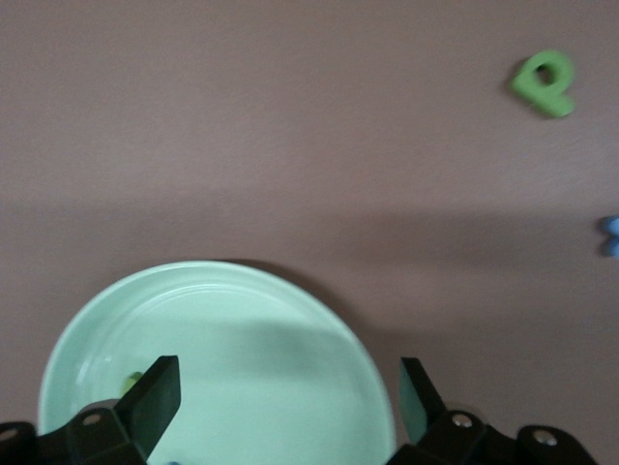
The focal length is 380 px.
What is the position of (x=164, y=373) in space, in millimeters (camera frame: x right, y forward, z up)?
(-54, 135, -50)

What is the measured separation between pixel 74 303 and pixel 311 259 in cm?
15.1

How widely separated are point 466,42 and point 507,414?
0.691ft

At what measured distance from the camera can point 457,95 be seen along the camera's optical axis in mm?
202

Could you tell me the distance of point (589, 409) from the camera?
0.21 meters

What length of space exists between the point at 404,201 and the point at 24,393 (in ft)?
0.88

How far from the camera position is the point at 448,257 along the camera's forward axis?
21.1cm

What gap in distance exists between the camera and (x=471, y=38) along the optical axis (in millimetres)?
198

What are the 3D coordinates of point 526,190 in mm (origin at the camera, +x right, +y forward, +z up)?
(117, 204, 25)

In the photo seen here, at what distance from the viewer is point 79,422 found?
10.2 cm

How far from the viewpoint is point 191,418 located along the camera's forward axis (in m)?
0.23

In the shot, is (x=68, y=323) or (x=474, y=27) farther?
(x=68, y=323)

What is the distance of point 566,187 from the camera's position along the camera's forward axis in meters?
0.20

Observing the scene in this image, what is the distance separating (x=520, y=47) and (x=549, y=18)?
1.9 centimetres

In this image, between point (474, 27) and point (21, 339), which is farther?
point (21, 339)

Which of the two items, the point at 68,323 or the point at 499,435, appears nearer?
the point at 499,435

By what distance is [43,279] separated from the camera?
0.760ft

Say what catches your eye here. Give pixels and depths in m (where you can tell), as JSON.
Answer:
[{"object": "green scrap", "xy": [132, 381]}, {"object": "green plate", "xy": [243, 339], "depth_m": 0.221}]
